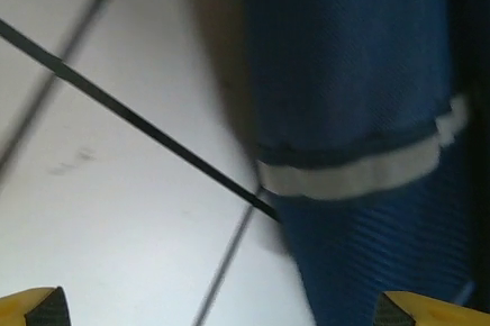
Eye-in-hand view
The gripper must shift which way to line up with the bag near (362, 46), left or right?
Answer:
Right
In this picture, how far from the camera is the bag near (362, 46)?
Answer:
Approximately 12.3 centimeters
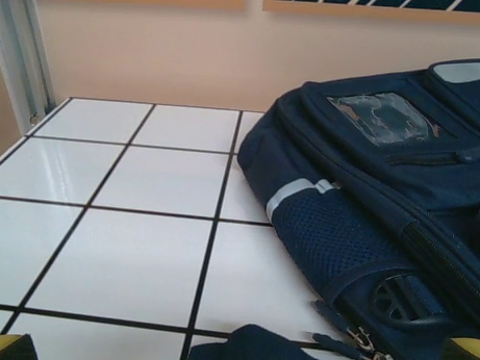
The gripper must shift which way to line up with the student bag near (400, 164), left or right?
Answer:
Right
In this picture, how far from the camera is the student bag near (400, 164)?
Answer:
Approximately 26.1 centimeters
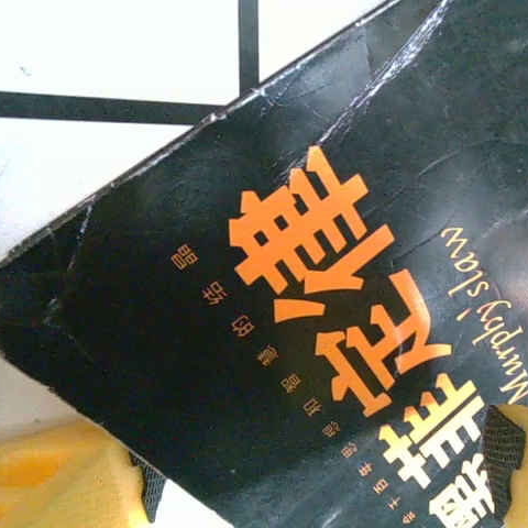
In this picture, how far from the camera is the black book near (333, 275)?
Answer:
Approximately 8.5 centimeters
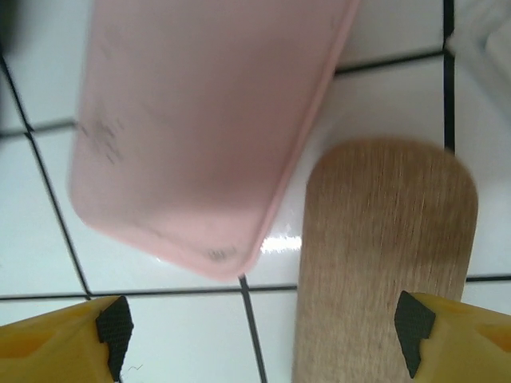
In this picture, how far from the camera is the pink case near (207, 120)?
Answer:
Approximately 12.3 centimeters
